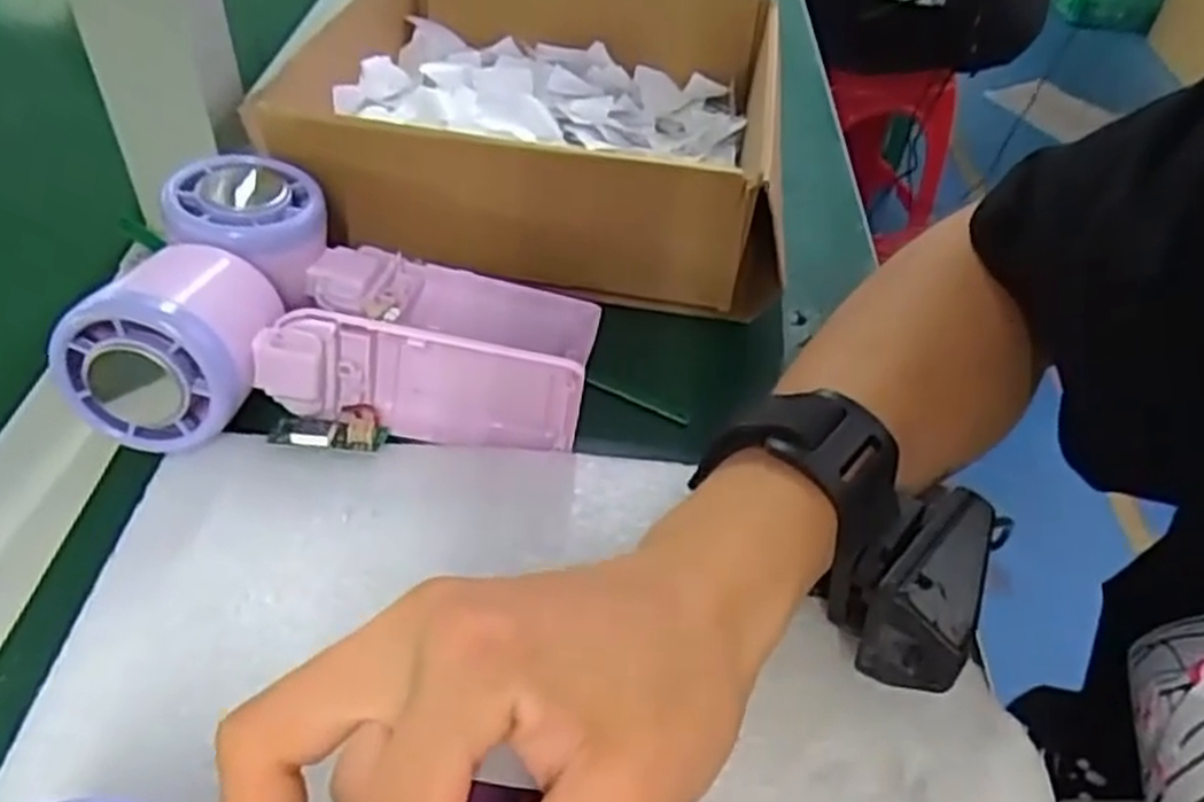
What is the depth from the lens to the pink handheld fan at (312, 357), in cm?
31.0
